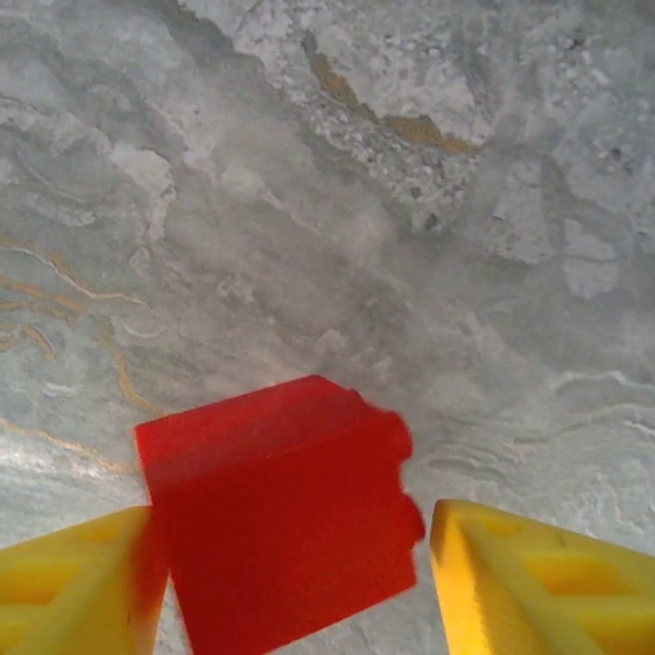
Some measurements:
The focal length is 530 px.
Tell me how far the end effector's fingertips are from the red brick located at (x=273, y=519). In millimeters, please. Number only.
14
